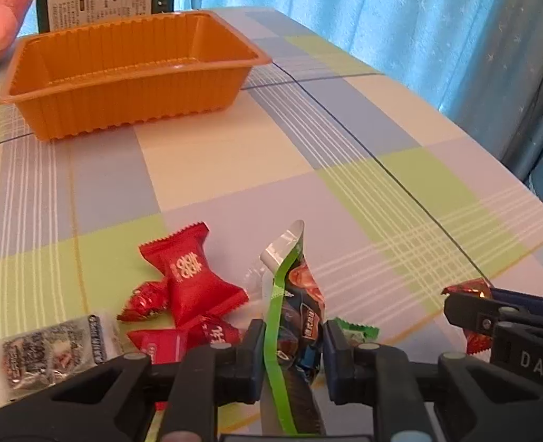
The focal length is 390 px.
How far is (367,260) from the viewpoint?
295mm

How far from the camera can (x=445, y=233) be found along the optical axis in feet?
1.068

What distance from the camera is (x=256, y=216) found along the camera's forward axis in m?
0.318

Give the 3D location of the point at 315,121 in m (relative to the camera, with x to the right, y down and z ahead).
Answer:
(0.049, -0.113, 0.436)

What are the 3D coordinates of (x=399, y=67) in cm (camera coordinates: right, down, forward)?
(35.3, -43.3, 100.1)

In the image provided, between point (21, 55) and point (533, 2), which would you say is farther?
point (533, 2)

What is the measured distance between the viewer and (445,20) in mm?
881

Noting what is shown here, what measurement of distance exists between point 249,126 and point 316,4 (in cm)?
63.6

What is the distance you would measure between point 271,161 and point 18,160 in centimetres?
26.0

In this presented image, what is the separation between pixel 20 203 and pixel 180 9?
0.641m

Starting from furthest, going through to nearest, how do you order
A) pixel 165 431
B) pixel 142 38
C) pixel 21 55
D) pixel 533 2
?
1. pixel 533 2
2. pixel 142 38
3. pixel 21 55
4. pixel 165 431

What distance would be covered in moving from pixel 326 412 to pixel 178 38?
0.494 meters

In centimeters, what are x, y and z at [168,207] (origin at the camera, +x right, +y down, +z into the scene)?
(-8.4, -1.1, 31.3)

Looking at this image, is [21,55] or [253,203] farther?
[21,55]

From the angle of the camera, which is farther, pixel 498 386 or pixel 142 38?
pixel 142 38

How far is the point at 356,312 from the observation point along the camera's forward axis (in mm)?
259

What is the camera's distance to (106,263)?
10.48 inches

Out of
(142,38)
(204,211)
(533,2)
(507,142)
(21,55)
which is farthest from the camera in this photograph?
(507,142)

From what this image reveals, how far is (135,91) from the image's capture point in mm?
344

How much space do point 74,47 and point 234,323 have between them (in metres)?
0.426

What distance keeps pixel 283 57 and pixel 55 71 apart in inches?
13.09

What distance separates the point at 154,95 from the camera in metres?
0.359

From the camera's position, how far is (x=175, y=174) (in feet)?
1.127
